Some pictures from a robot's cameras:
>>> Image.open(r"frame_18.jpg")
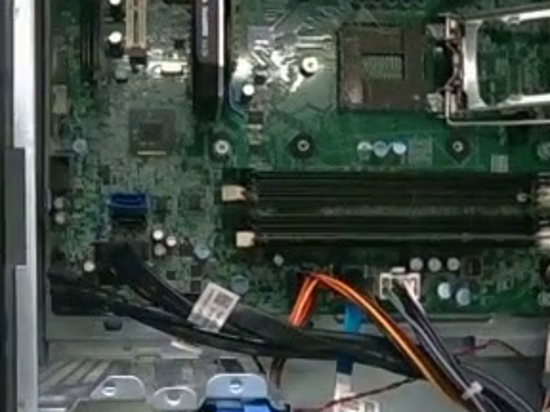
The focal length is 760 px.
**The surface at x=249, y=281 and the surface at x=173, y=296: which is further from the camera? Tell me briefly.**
The surface at x=249, y=281 is farther.

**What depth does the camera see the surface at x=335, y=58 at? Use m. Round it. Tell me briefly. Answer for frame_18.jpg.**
0.37 metres, roughly.

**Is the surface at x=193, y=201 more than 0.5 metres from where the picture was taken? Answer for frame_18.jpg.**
No.

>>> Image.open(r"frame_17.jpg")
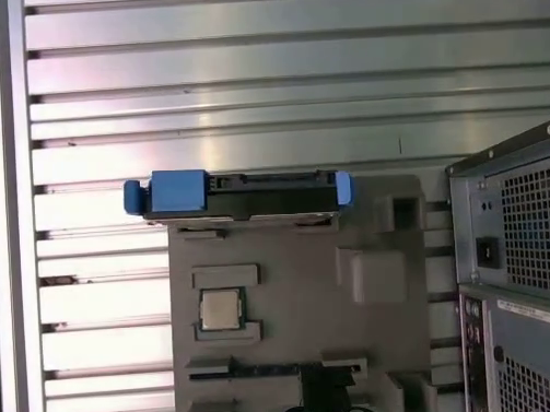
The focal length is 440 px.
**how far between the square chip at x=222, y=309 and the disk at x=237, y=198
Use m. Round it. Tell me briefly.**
I get 0.16 metres.

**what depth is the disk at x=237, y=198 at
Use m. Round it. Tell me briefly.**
It's about 0.22 metres away.

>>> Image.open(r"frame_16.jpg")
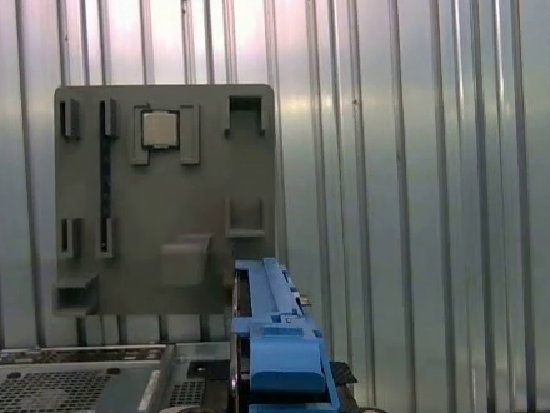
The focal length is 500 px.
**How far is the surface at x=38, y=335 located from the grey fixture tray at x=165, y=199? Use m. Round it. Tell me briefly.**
It's about 0.18 metres.

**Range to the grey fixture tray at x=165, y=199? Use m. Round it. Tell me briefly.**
I'd estimate 0.46 metres.

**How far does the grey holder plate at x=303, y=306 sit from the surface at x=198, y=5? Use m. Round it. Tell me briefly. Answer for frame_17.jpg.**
Somewhere around 0.28 metres.

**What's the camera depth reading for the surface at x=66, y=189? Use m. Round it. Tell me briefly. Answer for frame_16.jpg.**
0.45 metres from the camera.

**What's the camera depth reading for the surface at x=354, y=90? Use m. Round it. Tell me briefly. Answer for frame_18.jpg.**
I'd estimate 0.37 metres.

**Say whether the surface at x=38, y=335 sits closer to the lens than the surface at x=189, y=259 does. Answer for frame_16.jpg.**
No.

